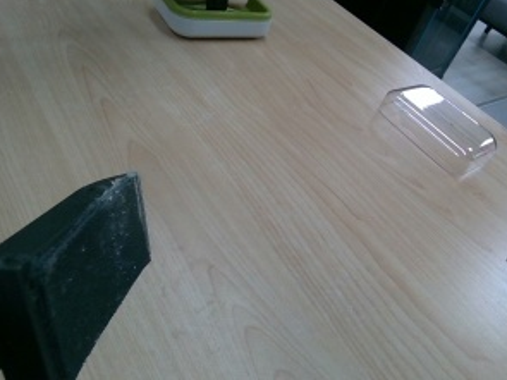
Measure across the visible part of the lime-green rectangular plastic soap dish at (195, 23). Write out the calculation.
Real span ≈ 13.7 cm
Edge pixels: (154, 5), (270, 19)
Span in the image = √((270 - 154)² + (19 - 5)²) = 117 px
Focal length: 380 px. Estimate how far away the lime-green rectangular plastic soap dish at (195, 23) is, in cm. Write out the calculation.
Depth = focal length × real span / span in the image = 380 × 13.7 / 117 = 44.5 cm
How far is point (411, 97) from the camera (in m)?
0.46
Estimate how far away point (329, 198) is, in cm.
31.4
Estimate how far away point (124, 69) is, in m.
0.36
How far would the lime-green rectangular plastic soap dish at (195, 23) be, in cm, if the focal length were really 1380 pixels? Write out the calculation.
Depth = focal length × real span / span in the image = 1380 × 13.7 / 117 = 161.6 cm
